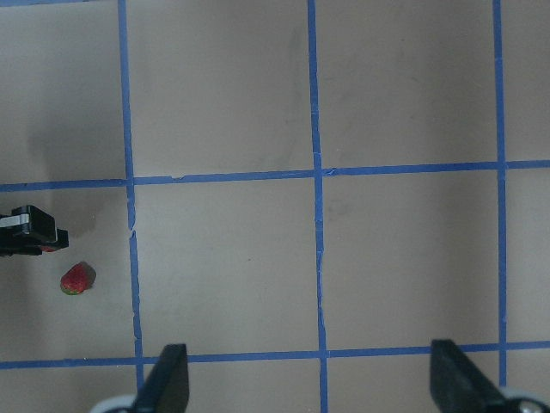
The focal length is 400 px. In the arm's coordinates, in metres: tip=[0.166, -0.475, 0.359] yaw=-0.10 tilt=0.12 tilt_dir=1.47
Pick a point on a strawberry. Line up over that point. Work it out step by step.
Strawberry: at (79, 280)
Going straight down, the gripper lands at: (289, 257)
Offset right in the image ≈ -0.265 m
Offset up in the image ≈ -0.021 m
Image right, in the arm's axes = (cos(yaw), sin(yaw)) = (cos(-0.10), sin(-0.10)) = (0.995, -0.100)
Image up, in the arm's axes = (-sin(yaw), cos(yaw)) = (0.100, 0.995)
Move = offset right × image right + offset up × image up = -0.265 × (0.995, -0.100) + (-0.021) × (0.100, 0.995) = (-0.266, 0.006) m
Goal = tip + move = (0.166, -0.475) + (-0.266, 0.006) = (-0.100, -0.469) m
Length of the move = √((-0.266)² + 0.006²) = 0.266 m
Lined up before the move (within 0.02 m)? 0.266 ≥ 0.02, so no
